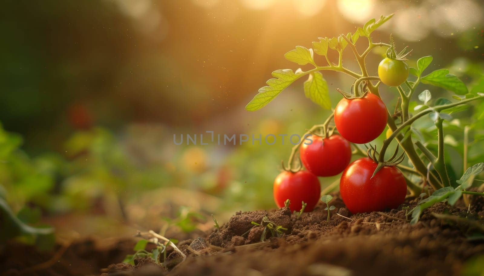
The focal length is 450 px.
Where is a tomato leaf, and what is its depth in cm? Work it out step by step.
Position in the image: (273, 88)
Edge pixels: (246, 110), (296, 70)
Apparent size = sqrt((296 - 246)^2 + (110 - 70)^2) = 64 px
Actual size ≈ 6.2 cm
Depth = focal length * actual size / apparent size = 450 * 6.2 / 64 = 43.6 cm
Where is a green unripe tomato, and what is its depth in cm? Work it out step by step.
Position in the image: (393, 71)
Edge pixels: (378, 69), (408, 74)
Apparent size = sqrt((408 - 378)^2 + (74 - 69)^2) = 30 px
Actual size ≈ 2.6 cm
Depth = focal length * actual size / apparent size = 450 * 2.6 / 30 = 39.0 cm
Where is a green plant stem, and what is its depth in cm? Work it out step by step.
Position in the image: (408, 148)
Edge pixels: (368, 86), (436, 189)
Apparent size = sqrt((436 - 368)^2 + (189 - 86)^2) = 123 px
Actual size ≈ 12.1 cm
Depth = focal length * actual size / apparent size = 450 * 12.1 / 123 = 44.3 cm
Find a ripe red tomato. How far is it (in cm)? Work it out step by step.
Position in the image: (371, 187)
Edge pixels: (339, 184), (406, 189)
Apparent size = sqrt((406 - 339)^2 + (189 - 184)^2) = 67 px
Actual size ≈ 6.4 cm
Depth = focal length * actual size / apparent size = 450 * 6.4 / 67 = 43.0 cm
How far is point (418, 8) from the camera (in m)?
0.592
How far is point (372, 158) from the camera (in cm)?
44.2
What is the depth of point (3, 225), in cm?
47.7
